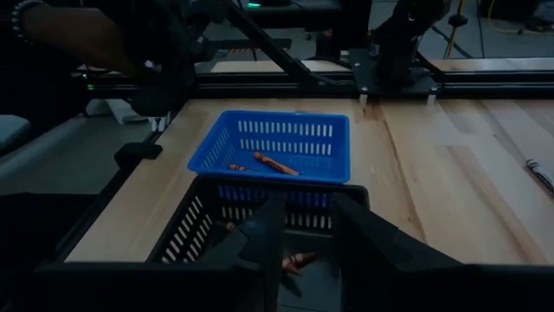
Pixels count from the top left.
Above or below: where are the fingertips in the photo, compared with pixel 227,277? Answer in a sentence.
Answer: In the photo, the fingertips are above pixel 227,277.
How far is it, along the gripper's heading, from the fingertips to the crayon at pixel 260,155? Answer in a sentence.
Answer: Looking down the gripper's axis, the fingertips are behind the crayon at pixel 260,155 by 23.3 cm.
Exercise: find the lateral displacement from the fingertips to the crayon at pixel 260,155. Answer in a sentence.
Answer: Compared with the fingertips, the crayon at pixel 260,155 sits off to the side by 3.4 cm left.
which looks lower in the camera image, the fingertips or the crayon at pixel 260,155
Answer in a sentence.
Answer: In the camera image, the fingertips appear lower than the crayon at pixel 260,155.
